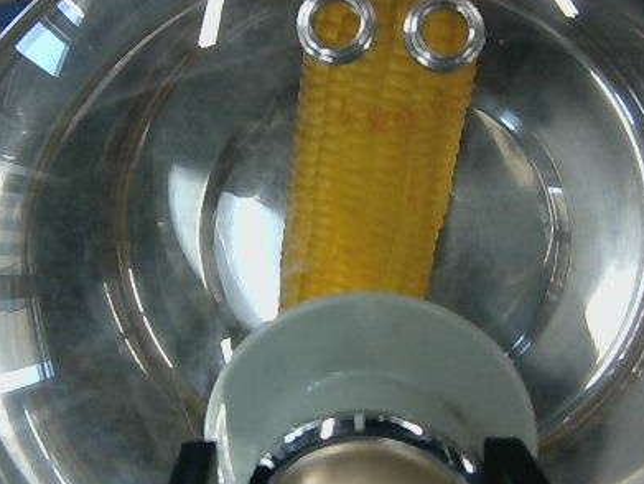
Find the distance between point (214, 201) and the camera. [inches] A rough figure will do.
Roughly 10 inches from the viewpoint.
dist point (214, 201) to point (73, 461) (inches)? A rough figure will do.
That's roughly 4 inches.
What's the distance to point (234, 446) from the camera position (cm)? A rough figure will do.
Depth: 15 centimetres.
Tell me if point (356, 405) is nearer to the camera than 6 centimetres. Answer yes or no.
no
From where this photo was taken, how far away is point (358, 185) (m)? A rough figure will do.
0.23 metres from the camera.
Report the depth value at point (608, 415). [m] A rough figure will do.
0.26 metres, roughly.
